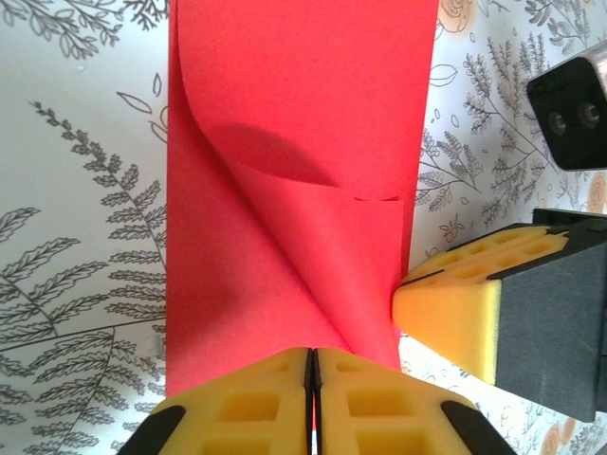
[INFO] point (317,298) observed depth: 12.0 centimeters
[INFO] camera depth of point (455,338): 12.3 centimeters
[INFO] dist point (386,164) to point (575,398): 9.8 centimeters
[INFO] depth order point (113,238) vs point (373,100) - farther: Point (373,100)
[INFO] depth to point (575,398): 11.6 centimeters
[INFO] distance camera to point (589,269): 11.1 centimeters
